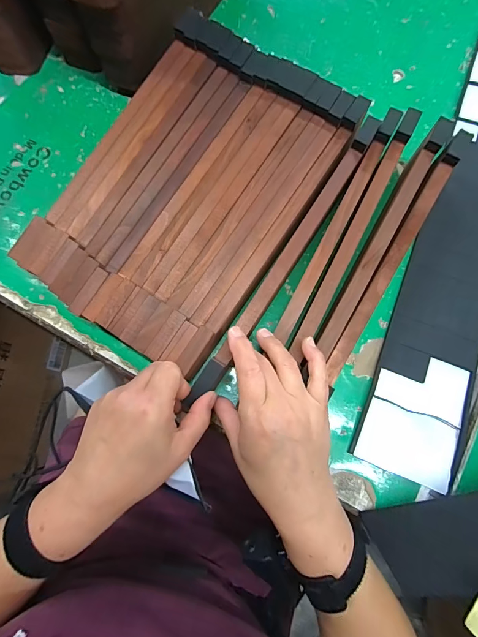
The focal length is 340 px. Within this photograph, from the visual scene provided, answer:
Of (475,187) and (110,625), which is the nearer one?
(110,625)

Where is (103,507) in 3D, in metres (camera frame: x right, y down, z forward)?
(-0.097, 0.135, 0.246)

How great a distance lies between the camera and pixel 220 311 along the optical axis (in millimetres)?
345

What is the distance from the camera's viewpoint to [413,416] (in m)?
0.378

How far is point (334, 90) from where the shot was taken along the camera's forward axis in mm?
368

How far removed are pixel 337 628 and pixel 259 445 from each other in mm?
184

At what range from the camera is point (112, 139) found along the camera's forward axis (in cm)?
38.8

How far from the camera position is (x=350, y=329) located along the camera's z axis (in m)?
0.338

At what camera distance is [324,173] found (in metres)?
0.364

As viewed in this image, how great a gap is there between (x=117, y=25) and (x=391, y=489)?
0.571 m

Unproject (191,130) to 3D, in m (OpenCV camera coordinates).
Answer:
(-0.053, -0.210, 0.384)

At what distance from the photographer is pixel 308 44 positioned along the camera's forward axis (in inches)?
19.58

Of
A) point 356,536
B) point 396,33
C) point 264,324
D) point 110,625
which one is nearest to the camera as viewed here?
point 110,625

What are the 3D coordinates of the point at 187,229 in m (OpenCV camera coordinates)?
(-0.054, -0.094, 0.362)

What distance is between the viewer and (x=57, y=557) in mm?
249

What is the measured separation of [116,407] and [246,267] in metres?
0.180

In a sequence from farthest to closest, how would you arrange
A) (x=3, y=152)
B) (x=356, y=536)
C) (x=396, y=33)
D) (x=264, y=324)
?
(x=396, y=33) → (x=3, y=152) → (x=264, y=324) → (x=356, y=536)

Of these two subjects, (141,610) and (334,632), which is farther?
(334,632)

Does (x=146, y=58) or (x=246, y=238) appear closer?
(x=246, y=238)

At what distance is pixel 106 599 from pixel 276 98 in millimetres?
497

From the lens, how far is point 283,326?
13.34 inches

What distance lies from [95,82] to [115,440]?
0.488 m

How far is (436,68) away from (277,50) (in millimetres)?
223
